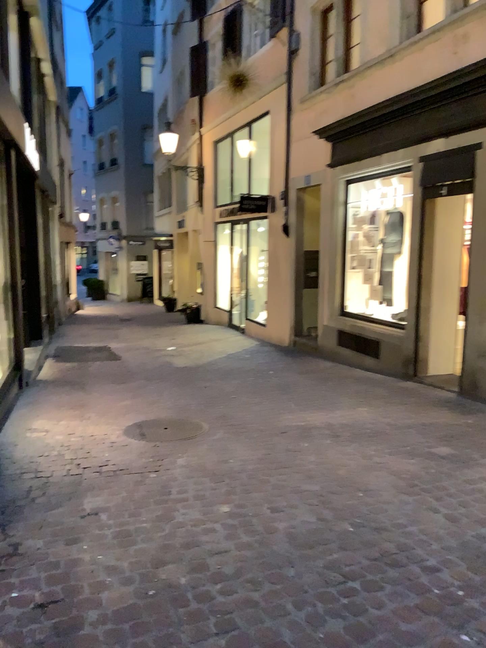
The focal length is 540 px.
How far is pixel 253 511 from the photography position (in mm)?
2945

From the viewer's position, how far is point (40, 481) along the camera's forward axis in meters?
3.31

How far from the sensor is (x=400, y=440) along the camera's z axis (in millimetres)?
4148

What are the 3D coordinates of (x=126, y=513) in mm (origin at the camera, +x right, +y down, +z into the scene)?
(-619, 1057, 2887)

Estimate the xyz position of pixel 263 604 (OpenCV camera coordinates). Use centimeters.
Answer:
(8, 114, 213)

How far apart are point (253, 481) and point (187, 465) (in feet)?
1.69

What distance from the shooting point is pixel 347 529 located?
8.98 ft

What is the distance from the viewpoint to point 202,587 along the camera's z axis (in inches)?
88.5

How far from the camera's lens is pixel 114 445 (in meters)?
4.03

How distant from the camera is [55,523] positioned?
2.76 meters

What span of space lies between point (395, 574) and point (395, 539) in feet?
1.03

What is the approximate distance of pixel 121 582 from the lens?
2.27 metres

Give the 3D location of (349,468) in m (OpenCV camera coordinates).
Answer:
(0.72, 1.01, 3.59)

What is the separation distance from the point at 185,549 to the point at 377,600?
90 cm

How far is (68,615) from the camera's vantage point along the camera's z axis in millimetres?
2059
